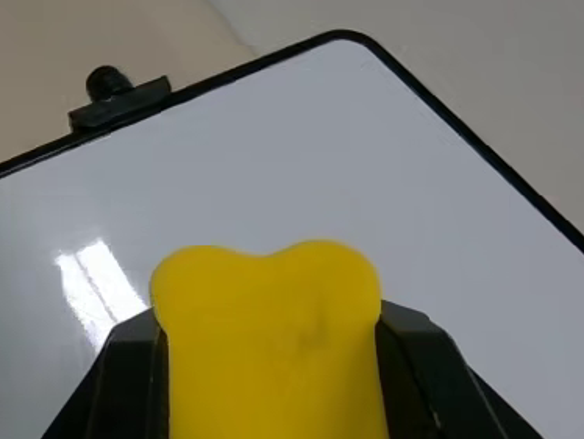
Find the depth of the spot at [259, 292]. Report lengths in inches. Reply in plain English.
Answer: Seen from the camera, the spot at [259, 292] lies at a depth of 3.7 in.
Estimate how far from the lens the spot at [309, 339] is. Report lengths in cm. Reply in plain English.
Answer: The distance from the camera to the spot at [309, 339] is 9.0 cm.
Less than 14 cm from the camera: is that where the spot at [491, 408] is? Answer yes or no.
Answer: Yes
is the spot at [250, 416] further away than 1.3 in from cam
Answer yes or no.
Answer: Yes
